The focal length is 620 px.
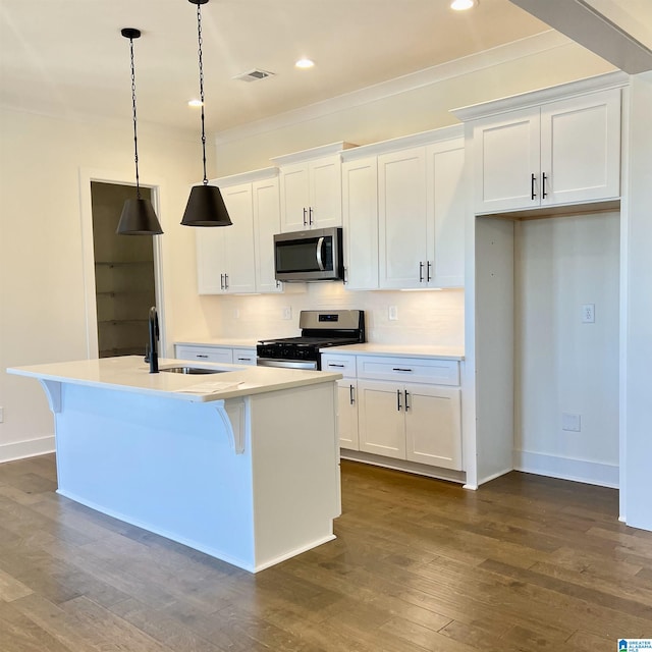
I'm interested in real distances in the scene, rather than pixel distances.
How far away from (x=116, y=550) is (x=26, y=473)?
1.89 meters

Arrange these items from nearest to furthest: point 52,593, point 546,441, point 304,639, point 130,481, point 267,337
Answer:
point 304,639 < point 52,593 < point 130,481 < point 546,441 < point 267,337

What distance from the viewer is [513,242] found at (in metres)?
4.25

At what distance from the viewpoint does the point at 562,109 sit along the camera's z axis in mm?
3451

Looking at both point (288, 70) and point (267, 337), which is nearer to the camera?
point (288, 70)

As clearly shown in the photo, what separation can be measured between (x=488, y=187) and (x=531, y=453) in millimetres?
1836

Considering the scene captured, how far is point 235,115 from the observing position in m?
5.66

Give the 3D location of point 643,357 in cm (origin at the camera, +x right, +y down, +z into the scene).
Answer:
(162, 16, 317)

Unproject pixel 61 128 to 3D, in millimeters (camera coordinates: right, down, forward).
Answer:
(-2243, -1673, 5266)

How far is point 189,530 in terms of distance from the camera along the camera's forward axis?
10.4ft

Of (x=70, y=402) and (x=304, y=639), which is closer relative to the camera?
(x=304, y=639)

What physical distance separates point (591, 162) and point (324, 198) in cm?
218

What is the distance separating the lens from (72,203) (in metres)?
5.31

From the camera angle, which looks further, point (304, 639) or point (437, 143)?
point (437, 143)

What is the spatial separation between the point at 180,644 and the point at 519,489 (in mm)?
2403

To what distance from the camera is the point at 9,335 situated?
196 inches

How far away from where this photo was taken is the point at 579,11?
231 cm

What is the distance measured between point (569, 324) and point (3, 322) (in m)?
4.25

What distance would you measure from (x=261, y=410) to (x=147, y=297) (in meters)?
4.81

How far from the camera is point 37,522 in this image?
3.58 m

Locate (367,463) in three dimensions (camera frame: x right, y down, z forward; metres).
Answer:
(0.31, 1.02, 4.62)

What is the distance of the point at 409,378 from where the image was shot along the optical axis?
4.21m

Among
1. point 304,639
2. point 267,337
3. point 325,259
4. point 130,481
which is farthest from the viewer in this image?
point 267,337
